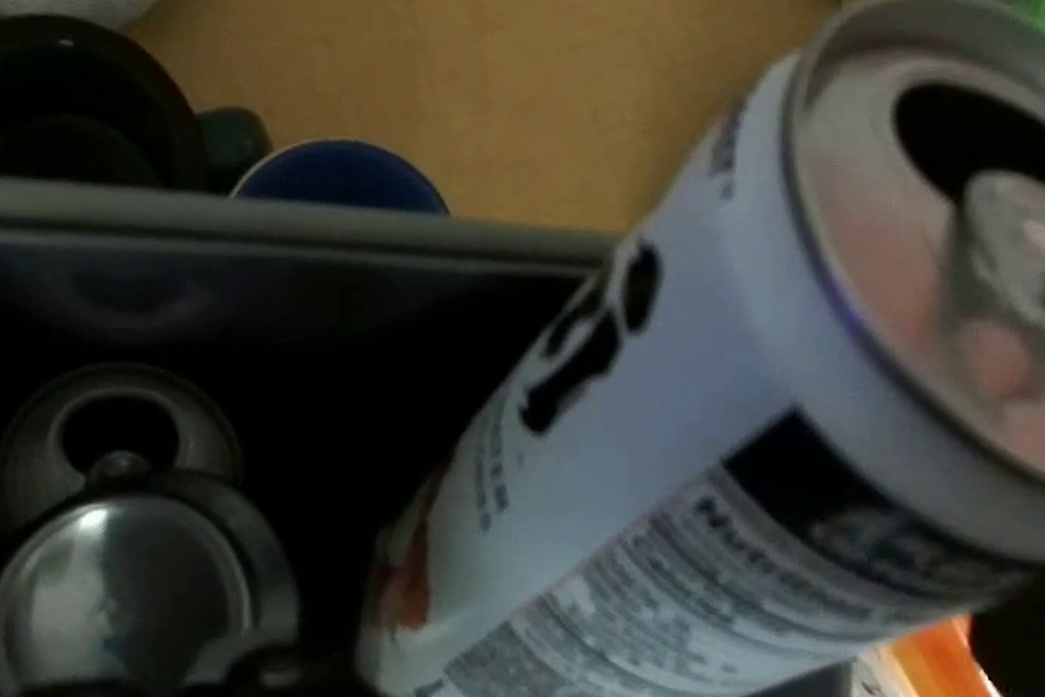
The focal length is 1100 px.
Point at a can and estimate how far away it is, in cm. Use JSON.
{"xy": [903, 376], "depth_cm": 8.4}
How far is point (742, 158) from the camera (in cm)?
9.4
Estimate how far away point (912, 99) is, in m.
0.099
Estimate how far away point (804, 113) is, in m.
0.091
